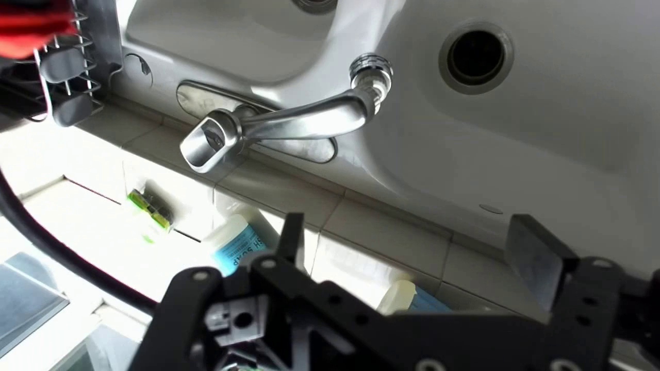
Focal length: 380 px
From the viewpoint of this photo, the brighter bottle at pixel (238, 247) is 18.0 inches away.
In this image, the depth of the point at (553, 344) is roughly 2.9 inches.
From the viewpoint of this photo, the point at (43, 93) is 20.7 inches away.
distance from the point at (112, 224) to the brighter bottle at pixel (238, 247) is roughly 12.8 inches
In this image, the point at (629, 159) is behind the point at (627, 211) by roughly 3.0 inches.
